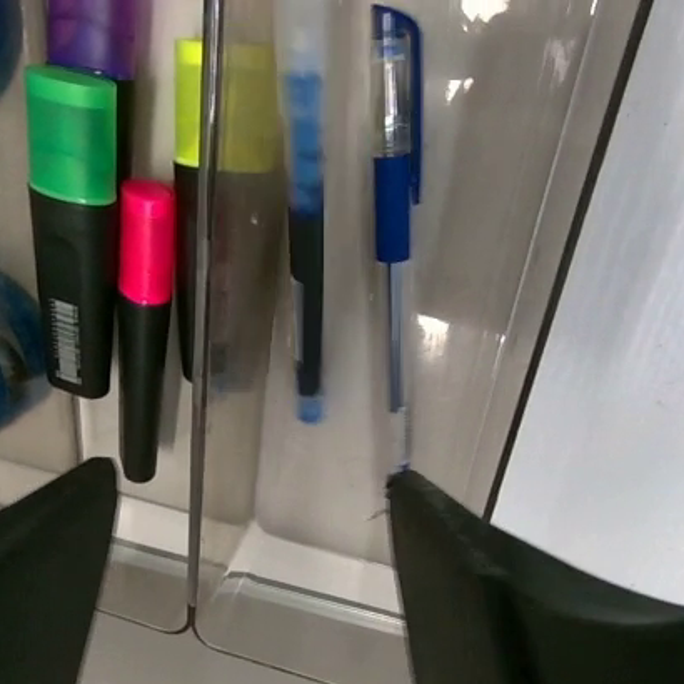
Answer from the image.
What is the real-world size of the green-capped highlighter seen at (70, 104) at its longest? Use cm. -> About 10.3 centimeters.
Need depth of the green-capped highlighter seen at (70, 104) from the camera. Use cm. -> 17.4 centimeters or so.
From this photo, how wide is the green-capped highlighter seen at (70, 104)? Use cm. -> About 2.5 centimeters.
